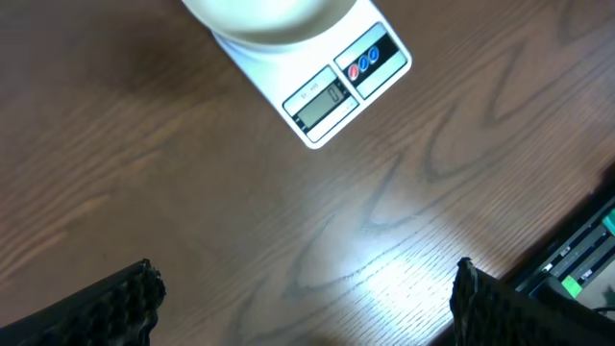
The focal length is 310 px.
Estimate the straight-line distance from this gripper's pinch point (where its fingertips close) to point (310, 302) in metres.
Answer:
0.287

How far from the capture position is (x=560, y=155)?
0.377 m

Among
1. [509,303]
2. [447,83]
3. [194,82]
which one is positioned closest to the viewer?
[509,303]

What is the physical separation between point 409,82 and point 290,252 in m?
0.238

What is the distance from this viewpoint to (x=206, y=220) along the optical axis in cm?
34.6

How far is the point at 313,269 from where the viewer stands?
0.358 m

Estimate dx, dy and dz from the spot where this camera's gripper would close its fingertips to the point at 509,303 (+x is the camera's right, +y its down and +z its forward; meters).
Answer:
(0.048, -0.003, -0.022)

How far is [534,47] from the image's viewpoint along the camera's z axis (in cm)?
37.0

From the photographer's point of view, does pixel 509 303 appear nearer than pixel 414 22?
Yes

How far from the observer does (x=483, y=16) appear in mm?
364

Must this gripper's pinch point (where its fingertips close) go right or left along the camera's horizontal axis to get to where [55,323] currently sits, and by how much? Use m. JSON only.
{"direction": "left", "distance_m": 0.049}

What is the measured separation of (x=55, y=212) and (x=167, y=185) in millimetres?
123

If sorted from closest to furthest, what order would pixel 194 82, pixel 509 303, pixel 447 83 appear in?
pixel 509 303 < pixel 194 82 < pixel 447 83

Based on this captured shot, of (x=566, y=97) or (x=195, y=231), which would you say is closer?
(x=195, y=231)

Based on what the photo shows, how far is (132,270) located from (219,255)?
27.6 cm

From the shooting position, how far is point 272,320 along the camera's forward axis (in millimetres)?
356

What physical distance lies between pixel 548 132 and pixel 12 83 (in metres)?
0.605

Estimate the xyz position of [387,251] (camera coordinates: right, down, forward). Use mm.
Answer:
(90, 91, 364)

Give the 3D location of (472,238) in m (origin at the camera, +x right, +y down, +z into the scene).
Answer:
(0.193, 0.079, 0.371)

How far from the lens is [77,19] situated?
0.329 metres

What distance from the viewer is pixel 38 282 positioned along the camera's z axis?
1.097ft

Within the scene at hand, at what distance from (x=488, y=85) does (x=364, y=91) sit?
0.155 metres

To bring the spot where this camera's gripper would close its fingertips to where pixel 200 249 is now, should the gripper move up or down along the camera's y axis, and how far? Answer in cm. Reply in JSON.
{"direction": "down", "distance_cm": 5.2}

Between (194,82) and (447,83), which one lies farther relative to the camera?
(447,83)

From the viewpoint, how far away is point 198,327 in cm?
34.9

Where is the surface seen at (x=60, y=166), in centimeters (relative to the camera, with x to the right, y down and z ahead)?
(-27.0, -0.7, 33.2)

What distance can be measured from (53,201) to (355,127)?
339 mm
